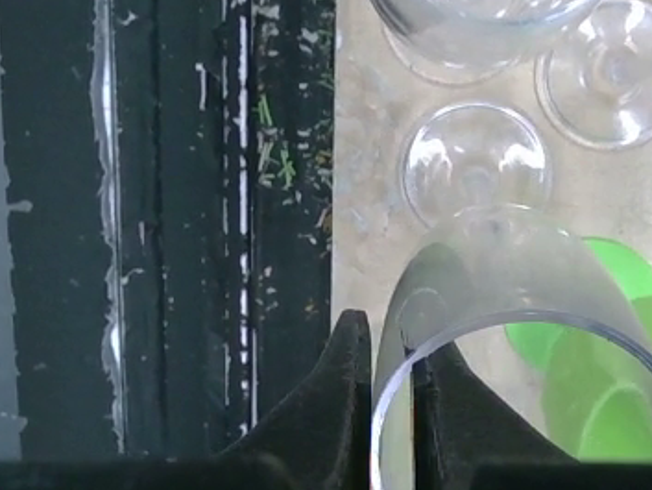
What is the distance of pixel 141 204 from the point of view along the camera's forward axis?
347 mm

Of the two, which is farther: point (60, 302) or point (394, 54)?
point (60, 302)

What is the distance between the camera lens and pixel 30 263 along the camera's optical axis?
35.5cm

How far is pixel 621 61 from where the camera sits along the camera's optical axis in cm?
31.4

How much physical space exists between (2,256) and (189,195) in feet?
0.31

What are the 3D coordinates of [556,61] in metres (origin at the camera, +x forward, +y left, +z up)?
(0.317, -0.104, 0.082)

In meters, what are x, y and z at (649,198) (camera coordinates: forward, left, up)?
(0.322, -0.150, 0.021)

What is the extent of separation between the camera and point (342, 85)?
0.33 m

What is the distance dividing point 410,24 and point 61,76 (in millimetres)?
214

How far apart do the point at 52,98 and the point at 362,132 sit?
0.462 feet

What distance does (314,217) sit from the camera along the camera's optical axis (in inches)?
13.69

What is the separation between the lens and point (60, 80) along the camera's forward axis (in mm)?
338

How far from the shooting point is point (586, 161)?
1.060ft

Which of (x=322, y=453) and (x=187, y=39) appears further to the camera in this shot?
(x=187, y=39)

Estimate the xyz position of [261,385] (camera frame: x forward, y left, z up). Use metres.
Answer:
(0.360, 0.031, -0.069)

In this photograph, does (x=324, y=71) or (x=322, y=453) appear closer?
(x=322, y=453)

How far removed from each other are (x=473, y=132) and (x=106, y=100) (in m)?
0.17

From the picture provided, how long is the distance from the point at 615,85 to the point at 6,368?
31.8 cm

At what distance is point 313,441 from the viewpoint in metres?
0.08

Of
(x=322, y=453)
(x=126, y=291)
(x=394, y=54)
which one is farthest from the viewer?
(x=126, y=291)

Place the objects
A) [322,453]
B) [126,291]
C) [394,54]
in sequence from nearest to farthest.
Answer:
1. [322,453]
2. [394,54]
3. [126,291]

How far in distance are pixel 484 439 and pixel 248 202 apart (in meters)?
0.27

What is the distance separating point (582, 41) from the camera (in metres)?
0.31
